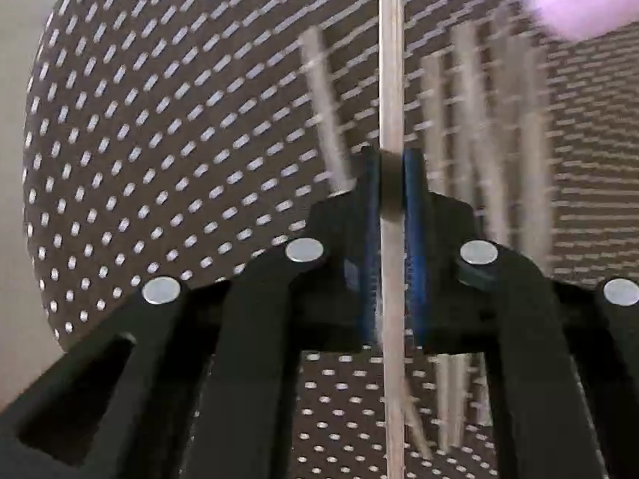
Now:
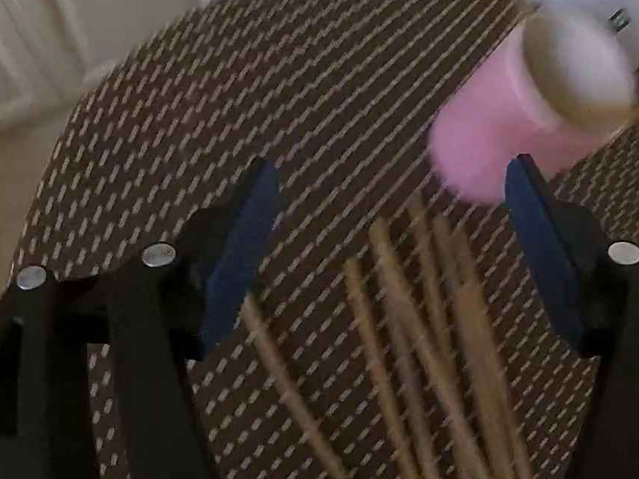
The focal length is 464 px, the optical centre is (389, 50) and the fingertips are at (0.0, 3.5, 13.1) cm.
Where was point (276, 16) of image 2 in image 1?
out of view
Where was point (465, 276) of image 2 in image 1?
[532, 104]
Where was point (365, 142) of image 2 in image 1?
out of view
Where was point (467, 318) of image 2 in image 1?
[531, 152]
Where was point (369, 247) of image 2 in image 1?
[451, 49]
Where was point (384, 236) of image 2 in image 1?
[469, 39]
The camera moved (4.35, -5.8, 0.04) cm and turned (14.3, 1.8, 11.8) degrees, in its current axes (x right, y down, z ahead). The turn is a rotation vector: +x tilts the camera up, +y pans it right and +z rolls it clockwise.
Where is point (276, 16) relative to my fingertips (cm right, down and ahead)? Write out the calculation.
In image 1: out of view, so can't triangulate
Estimated depth ≈ 31.6 cm
Right of the camera = (x − centre x) × depth ÷ focal length = (276 − 389) × 31.6 ÷ 464 = -7.7 cm
Down from the camera = (y − centre y) × depth ÷ focal length = (16 − 50) × 31.6 ÷ 464 = -2.3 cm
From the fingertips = (right, down, depth) − fingertips = (-7.7, -2.3, 31.6) − (0.0, 3.5, 13.1) = (-7.7, -5.8, 18.5) cm
If I closed now, would that point be between the fingertips? no
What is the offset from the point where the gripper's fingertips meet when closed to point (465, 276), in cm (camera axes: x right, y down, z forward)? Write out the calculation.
In image 1: (532, 104)
Lens distortion: too large to triangulate
Estimated depth ≈ 25.5 cm
Right of the camera ≈ 4.6 cm
Down from the camera ≈ 13.8 cm
From the fingertips = (right, down, depth) − fingertips = (4.6, 13.8, 25.5) − (0.0, 3.5, 13.1) = (4.6, 10.3, 12.4) cm
If I closed now, would that point be between the fingertips? no
